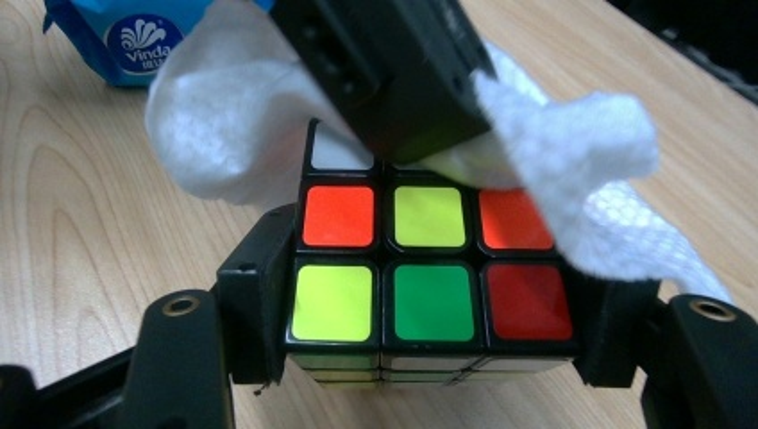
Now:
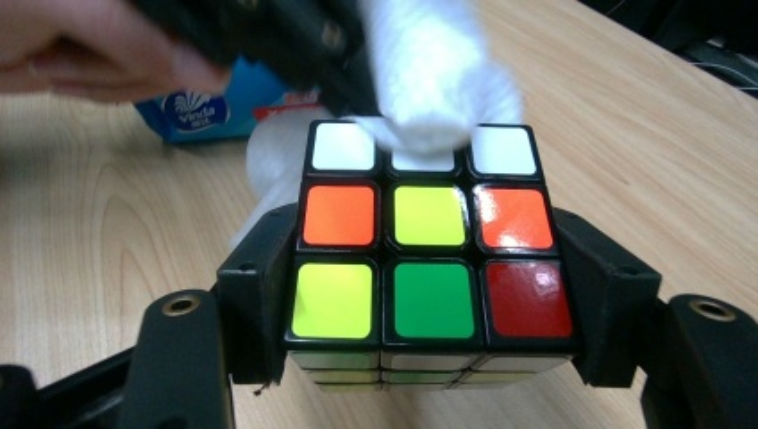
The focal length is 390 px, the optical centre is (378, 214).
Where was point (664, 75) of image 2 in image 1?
[643, 55]
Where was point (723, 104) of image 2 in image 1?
[696, 88]
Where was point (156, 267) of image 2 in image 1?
[98, 230]
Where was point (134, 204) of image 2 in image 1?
[70, 156]
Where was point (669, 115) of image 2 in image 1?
[648, 95]
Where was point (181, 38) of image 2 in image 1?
out of view
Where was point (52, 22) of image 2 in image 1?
out of view
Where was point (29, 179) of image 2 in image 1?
out of view
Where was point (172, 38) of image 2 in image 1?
out of view
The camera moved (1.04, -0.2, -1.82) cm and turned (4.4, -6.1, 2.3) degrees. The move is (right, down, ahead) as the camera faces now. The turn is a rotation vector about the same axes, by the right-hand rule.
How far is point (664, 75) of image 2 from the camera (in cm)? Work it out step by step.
Match in image 1: (643, 55)
Lens distortion: small
Without the rotation = (643, 55) rotated by (-4.4, 6.1, -2.3) degrees = (693, 66)
Disparity in x = 693 − 664 = 29 px
Pixels from centre = 693 − 378 = 315 px
Depth = (focal length × move right − pixels from centre × move ahead) ÷ disparity = (390 × 1.04 − 315 × (-1.82)) ÷ 29 = (405.6 − (-573.3)) ÷ 29 = 978.9 ÷ 29 = 33.8 cm
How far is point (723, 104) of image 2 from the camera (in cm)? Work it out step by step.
Match in image 1: (696, 88)
Lens distortion: small
Without the rotation = (696, 88) rotated by (-4.4, 6.1, -2.3) degrees = (757, 95)
Disparity in x = 757 − 723 = 34 px
Pixels from centre = 757 − 378 = 379 px
Depth = (focal length × move right − pixels from centre × move ahead) ÷ disparity = (390 × 1.04 − 379 × (-1.82)) ÷ 34 = (405.6 − (-689.78)) ÷ 34 = 1095.38 ÷ 34 = 32.2 cm
